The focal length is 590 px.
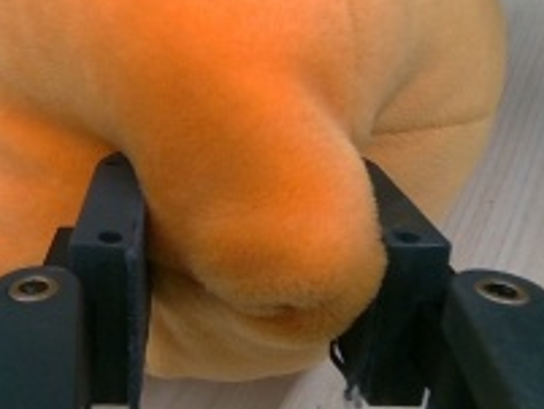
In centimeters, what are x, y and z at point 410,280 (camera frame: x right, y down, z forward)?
(1.7, 0.9, 7.8)

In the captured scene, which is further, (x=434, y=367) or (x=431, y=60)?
(x=431, y=60)

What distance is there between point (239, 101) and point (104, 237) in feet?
0.081

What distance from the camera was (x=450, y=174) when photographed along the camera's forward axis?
0.123 m

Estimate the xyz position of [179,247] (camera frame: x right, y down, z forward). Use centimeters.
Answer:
(-1.3, 0.6, 8.2)

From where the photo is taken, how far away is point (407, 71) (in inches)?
3.84

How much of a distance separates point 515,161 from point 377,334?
140 mm

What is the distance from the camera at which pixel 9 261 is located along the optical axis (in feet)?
0.337

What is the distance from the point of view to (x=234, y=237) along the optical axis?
0.076 meters

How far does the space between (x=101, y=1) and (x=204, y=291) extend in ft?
0.140

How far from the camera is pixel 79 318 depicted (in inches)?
2.47

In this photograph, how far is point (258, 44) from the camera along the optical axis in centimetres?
7.4

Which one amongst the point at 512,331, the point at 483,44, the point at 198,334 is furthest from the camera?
the point at 483,44

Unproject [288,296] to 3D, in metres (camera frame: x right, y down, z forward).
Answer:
(0.002, 0.011, 0.075)

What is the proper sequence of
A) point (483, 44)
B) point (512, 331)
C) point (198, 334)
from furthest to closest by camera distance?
1. point (483, 44)
2. point (198, 334)
3. point (512, 331)

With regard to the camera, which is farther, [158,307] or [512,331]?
[158,307]

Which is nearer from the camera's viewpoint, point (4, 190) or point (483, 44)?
point (4, 190)

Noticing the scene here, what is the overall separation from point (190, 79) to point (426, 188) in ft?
0.206

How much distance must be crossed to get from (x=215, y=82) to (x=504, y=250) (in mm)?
130

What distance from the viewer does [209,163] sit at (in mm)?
77

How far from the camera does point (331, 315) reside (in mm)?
78

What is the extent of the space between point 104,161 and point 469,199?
0.427ft

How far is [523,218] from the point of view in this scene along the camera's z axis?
0.608 ft
